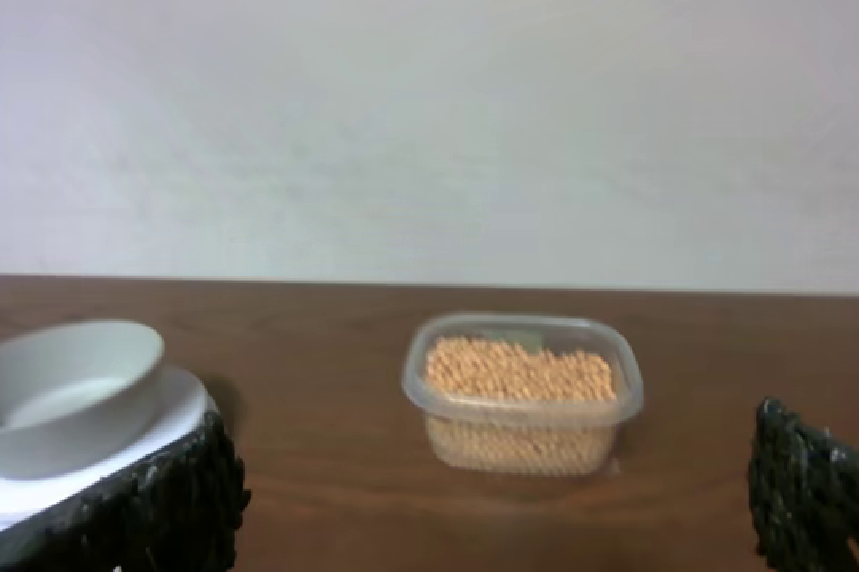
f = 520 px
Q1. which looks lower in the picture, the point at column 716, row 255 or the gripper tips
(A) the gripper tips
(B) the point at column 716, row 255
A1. A

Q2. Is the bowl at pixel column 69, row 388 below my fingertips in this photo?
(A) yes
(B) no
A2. B

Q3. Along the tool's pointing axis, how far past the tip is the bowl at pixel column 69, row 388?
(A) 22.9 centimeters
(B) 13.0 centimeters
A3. A

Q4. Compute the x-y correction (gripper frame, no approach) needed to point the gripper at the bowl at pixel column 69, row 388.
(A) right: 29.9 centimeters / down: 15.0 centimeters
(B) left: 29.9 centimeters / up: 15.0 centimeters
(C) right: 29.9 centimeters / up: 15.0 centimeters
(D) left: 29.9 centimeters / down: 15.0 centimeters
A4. D

